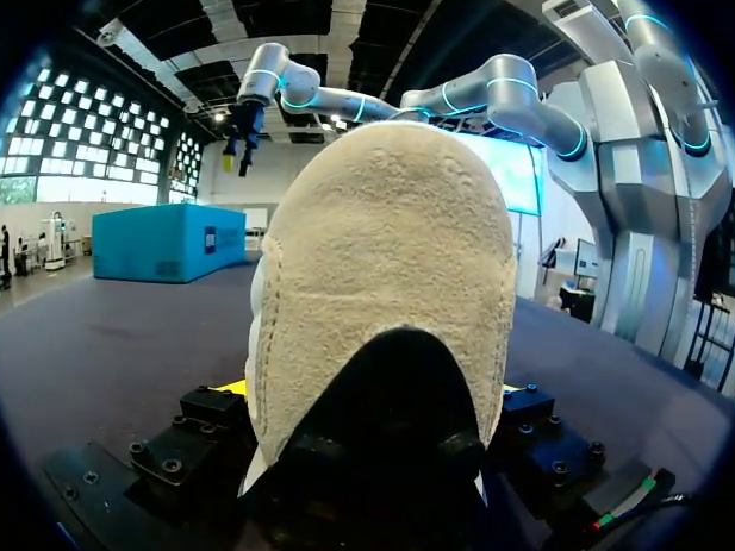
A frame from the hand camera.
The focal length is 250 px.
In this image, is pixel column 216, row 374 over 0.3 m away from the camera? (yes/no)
no
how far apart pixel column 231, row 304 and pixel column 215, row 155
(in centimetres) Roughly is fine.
Estimated: 699 cm.
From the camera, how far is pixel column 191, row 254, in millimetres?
365 mm from the camera.
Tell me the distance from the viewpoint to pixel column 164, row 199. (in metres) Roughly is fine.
It's roughly 4.48 m from the lens.
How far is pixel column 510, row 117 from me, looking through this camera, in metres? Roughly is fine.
It's about 0.39 m away.
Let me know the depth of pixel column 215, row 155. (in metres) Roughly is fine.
It's roughly 5.18 m from the lens.
